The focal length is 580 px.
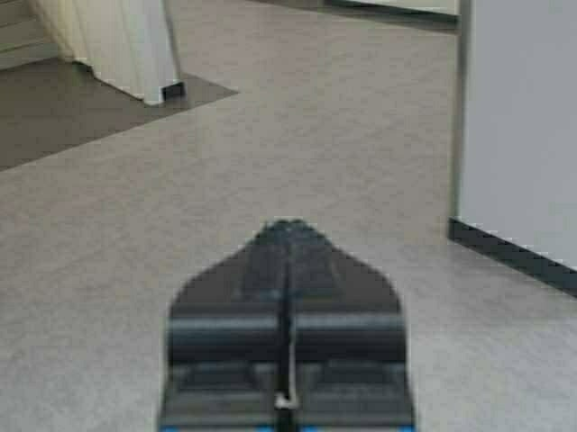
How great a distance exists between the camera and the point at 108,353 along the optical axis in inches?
67.39

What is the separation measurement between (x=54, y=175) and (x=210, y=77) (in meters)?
1.47

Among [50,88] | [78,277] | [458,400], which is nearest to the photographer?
[458,400]

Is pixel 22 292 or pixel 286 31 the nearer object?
pixel 22 292

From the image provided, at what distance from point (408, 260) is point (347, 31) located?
127.24 inches

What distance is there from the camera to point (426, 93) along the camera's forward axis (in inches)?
135.21

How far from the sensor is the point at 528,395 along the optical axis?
1474mm

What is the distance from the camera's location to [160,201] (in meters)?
2.49

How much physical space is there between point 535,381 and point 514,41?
92.6 cm

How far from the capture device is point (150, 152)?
2939 mm

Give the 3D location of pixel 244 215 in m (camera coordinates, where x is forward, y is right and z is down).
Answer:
(2.336, -0.263, 0.050)

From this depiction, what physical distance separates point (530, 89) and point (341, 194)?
3.195ft

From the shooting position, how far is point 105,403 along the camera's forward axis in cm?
154.5

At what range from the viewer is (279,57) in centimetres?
426.6

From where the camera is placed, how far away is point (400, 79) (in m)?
3.68

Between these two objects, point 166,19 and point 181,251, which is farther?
point 166,19

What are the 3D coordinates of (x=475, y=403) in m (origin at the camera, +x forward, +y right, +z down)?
(1.464, 0.413, 0.505)

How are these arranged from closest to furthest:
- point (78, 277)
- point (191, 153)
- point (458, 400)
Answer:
point (458, 400) → point (78, 277) → point (191, 153)

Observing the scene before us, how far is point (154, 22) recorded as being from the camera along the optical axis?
11.115ft

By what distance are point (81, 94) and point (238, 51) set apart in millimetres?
1229

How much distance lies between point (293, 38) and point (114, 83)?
60.66 inches

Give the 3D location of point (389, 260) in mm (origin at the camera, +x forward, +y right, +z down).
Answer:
(2014, 269, 199)

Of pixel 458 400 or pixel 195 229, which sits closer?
pixel 458 400
